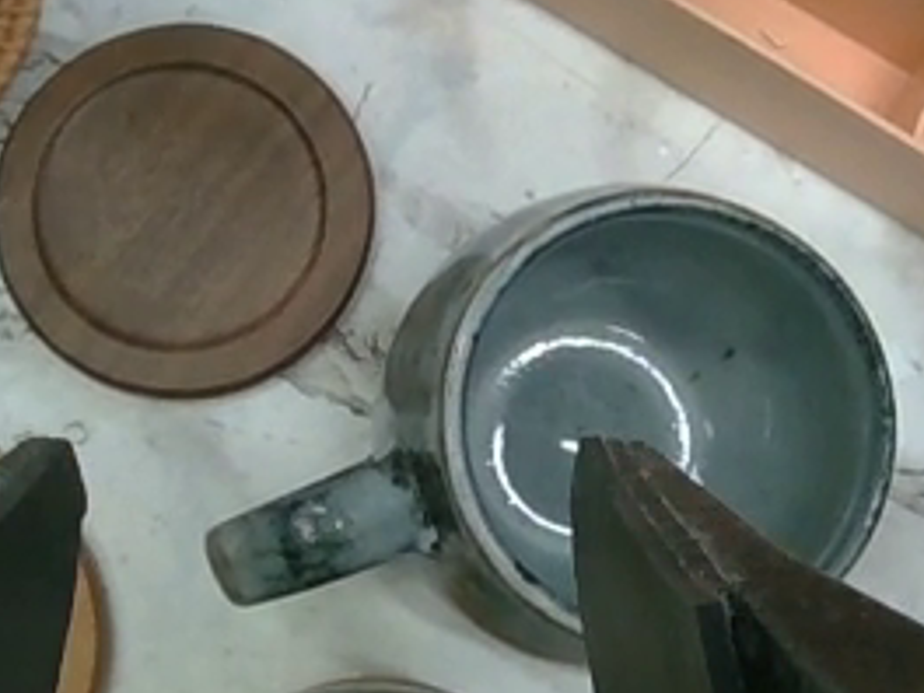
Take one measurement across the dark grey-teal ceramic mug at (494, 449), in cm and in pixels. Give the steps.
Actual size ≈ 12.3 cm
Endpoints: (210, 537), (872, 333)
Size in pixels = √((872 - 210)² + (537 - 333)²) = 693 px
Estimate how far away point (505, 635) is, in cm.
25.7
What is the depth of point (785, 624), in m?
0.091
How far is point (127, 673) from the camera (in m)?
0.315
